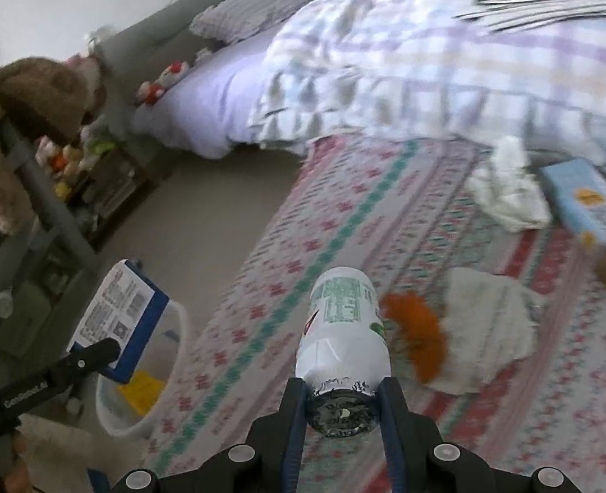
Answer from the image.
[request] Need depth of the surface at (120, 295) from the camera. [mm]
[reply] approx. 256 mm
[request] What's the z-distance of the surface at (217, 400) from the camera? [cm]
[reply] approx. 27.2 cm
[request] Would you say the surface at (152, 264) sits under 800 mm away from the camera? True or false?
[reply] false
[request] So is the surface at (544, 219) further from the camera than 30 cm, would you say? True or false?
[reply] false
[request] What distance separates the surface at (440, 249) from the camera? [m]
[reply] approx. 0.272 m
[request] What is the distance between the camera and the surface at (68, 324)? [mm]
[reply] approx. 998 mm
